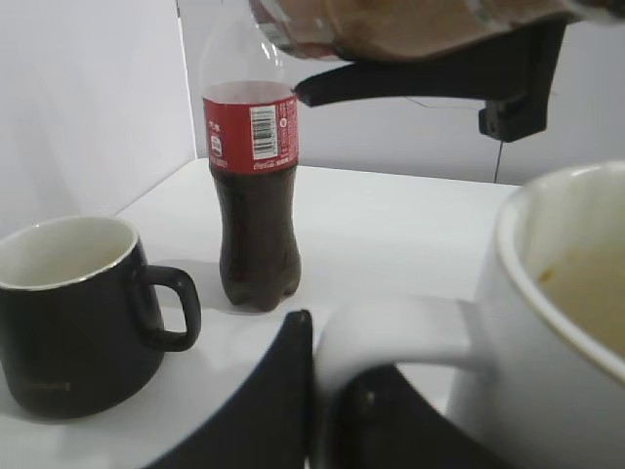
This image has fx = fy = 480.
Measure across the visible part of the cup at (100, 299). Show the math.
Actual size ≈ 11.3 cm
Edge pixels: (100, 218), (100, 410)
Size in the image = 410 - 218 = 192 px
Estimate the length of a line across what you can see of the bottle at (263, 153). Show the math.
Actual size ≈ 5.9 cm
Edge pixels: (209, 159), (298, 150)
Size in the image = sqrt((298 - 209)^2 + (159 - 150)^2) = 89 px
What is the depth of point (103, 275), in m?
0.251
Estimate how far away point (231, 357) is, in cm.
31.4
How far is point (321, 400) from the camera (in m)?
0.086
